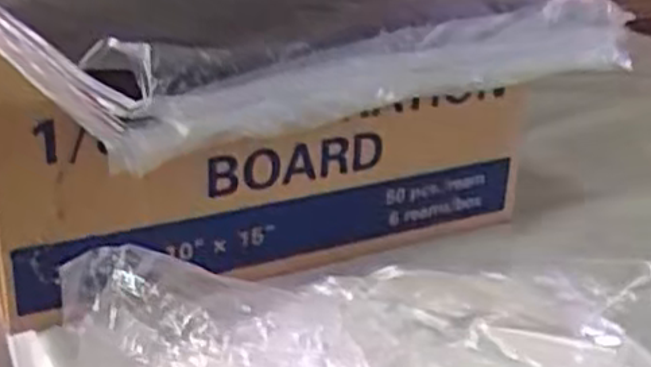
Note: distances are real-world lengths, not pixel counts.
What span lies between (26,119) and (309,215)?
27.5 cm

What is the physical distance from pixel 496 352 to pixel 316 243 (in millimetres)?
223

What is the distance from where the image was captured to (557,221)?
3.288ft

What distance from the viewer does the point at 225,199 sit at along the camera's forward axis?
2.525ft

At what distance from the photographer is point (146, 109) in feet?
1.922

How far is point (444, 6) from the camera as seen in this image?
819 mm

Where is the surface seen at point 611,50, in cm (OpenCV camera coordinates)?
(27.5, -12.8, 85.3)

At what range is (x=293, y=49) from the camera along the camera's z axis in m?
0.659

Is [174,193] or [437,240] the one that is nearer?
[174,193]

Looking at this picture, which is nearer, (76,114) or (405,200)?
(76,114)

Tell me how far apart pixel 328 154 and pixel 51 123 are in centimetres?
25.3

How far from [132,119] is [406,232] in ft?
1.231

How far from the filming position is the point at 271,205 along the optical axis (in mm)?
798

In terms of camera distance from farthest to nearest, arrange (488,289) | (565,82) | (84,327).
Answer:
(565,82), (488,289), (84,327)

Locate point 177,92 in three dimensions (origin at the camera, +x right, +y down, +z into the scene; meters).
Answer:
(-0.101, -0.062, 0.597)

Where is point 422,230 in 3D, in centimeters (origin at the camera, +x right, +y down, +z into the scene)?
(9.9, 4.7, 90.2)

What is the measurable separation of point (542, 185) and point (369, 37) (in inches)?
14.82

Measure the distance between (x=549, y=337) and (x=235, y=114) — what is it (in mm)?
293

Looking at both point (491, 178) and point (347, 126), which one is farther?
point (491, 178)

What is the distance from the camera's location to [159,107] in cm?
58.9

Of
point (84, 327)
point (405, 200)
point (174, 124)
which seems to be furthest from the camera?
point (405, 200)

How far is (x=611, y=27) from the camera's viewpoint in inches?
34.66

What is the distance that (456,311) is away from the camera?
0.743 meters
